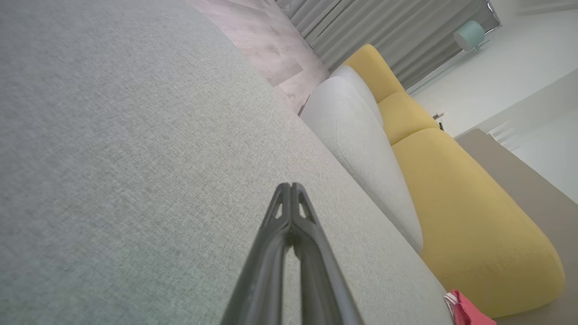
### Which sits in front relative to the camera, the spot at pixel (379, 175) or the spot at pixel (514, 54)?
the spot at pixel (379, 175)

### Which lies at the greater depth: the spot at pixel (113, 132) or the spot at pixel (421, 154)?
the spot at pixel (421, 154)

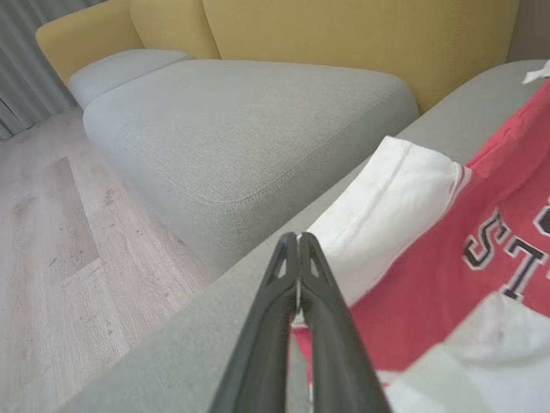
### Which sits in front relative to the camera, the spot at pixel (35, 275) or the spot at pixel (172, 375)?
the spot at pixel (172, 375)

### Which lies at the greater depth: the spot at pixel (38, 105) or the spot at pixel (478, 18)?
the spot at pixel (38, 105)

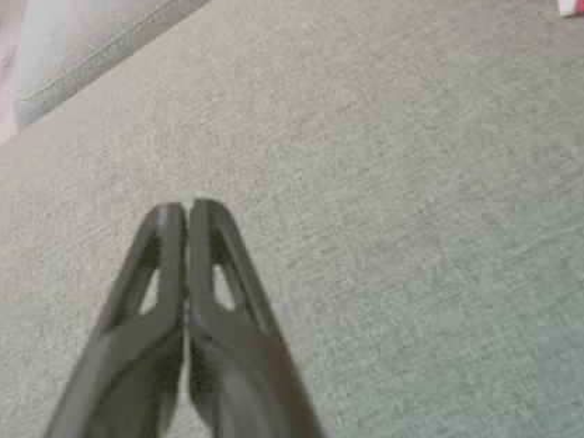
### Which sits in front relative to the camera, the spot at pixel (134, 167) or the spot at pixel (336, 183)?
the spot at pixel (336, 183)

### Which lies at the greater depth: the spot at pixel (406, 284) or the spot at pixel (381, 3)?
the spot at pixel (381, 3)

